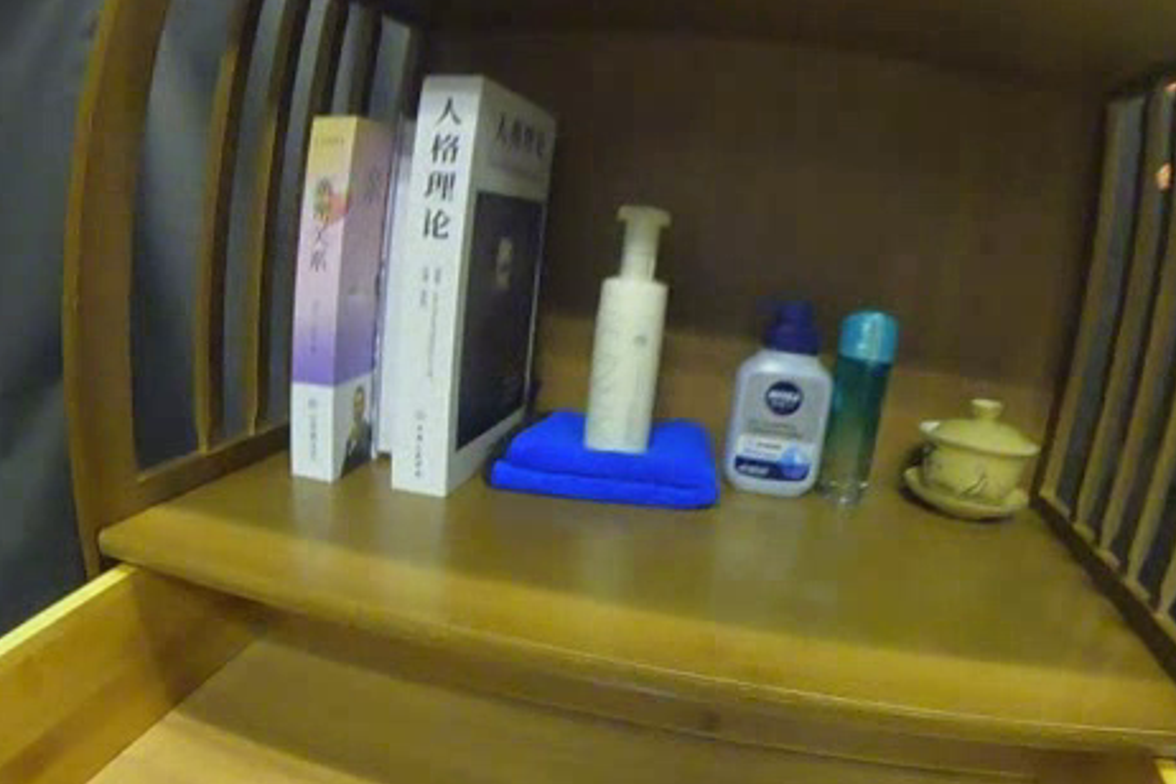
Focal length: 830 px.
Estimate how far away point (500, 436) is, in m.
0.534
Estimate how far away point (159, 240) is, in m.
0.790
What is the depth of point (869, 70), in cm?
51.7
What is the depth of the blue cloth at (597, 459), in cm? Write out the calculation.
Real size: about 12.4 cm
Endpoints: (506, 453), (714, 467)
Size in pixels = sqrt((714 - 506)^2 + (467 - 453)^2) = 208 px
Depth = focal length * real size / size in pixels = 830 * 12.4 / 208 = 49.5 cm
